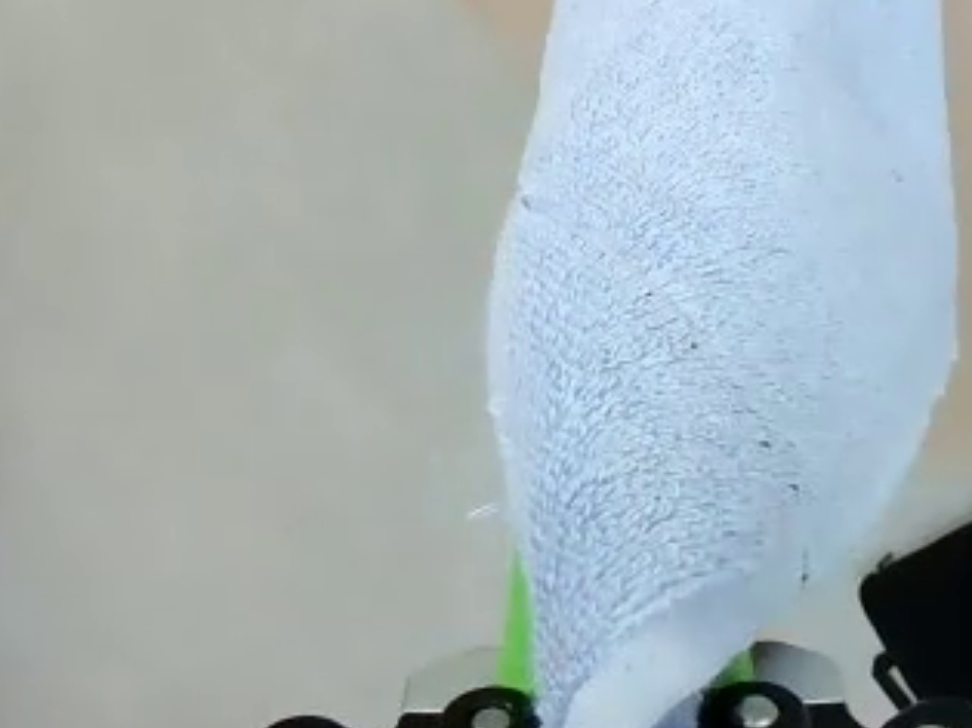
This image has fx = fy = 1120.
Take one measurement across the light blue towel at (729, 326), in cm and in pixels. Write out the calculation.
Physical size ≈ 6.5 cm
Edges: (489, 326), (955, 326)
Size in the image = 955 − 489 = 466 px
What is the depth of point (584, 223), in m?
0.146
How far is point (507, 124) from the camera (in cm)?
152.7
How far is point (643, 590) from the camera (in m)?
0.115
